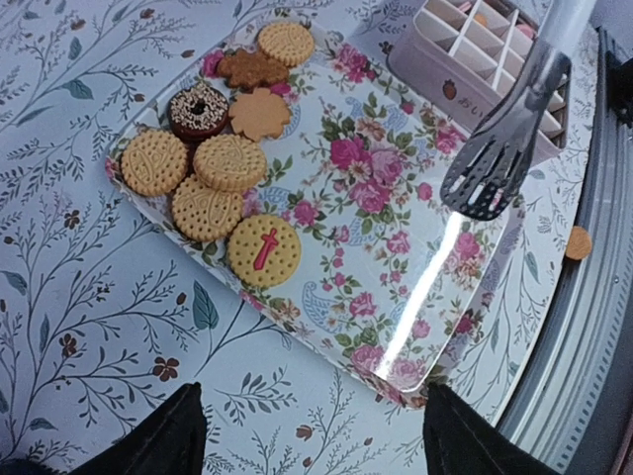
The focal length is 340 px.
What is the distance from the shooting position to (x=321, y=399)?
21.5 centimetres

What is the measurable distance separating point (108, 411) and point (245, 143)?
0.213m

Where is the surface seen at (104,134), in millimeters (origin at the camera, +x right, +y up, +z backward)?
(-161, 76, -218)

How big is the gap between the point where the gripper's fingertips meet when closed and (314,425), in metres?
0.143

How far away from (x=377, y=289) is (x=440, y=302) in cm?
5.5

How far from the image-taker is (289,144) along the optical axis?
24.2 cm

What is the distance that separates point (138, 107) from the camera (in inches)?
8.99

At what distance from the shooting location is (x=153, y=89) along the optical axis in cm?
23.3

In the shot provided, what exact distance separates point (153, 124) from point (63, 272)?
4.98 inches

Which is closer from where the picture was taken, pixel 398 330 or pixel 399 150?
pixel 398 330

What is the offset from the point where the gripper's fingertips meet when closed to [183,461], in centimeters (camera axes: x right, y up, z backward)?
(-3.7, -1.3, 1.8)

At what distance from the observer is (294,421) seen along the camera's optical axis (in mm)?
208

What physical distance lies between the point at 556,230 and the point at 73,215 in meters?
0.438

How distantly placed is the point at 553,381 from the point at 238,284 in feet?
1.033

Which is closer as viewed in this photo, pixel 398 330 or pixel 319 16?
pixel 398 330

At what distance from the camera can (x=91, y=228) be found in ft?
0.671

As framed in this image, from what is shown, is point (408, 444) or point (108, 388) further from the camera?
point (408, 444)

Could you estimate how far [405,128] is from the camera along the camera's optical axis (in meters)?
0.267

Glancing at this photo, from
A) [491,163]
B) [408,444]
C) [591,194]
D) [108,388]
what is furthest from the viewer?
[591,194]

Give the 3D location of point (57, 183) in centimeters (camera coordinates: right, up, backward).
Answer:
(-19.4, 3.7, -20.4)

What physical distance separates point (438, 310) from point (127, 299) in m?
0.226

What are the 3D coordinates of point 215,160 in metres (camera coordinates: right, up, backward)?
(-0.063, 0.046, -0.208)

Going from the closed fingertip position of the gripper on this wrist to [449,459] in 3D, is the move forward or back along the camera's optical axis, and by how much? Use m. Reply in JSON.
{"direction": "back", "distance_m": 0.020}

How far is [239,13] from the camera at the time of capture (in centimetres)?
26.3

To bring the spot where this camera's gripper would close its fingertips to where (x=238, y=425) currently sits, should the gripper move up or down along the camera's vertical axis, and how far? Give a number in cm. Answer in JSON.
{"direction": "down", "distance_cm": 7.9}

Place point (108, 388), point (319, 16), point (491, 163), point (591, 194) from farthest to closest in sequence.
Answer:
point (591, 194)
point (319, 16)
point (108, 388)
point (491, 163)

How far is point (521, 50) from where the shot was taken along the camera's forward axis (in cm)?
28.6
